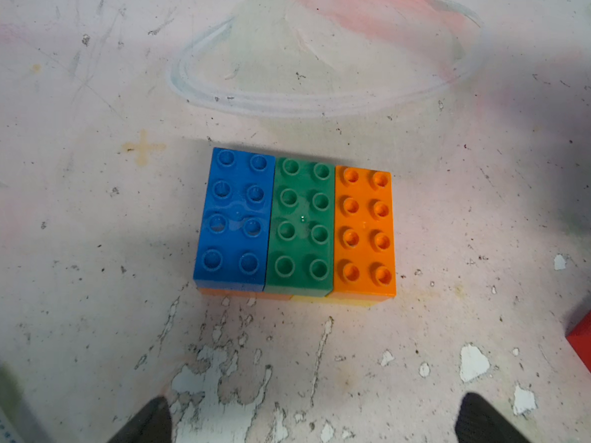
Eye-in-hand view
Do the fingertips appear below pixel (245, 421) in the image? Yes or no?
no
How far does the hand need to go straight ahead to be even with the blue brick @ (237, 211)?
around 8.3 centimetres
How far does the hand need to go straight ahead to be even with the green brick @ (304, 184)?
around 10.0 centimetres
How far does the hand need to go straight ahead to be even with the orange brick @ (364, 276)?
around 7.0 centimetres
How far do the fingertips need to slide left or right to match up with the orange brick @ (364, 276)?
right: 2.4 centimetres
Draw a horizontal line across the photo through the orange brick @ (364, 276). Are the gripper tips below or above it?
below
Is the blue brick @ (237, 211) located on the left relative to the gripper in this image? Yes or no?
yes
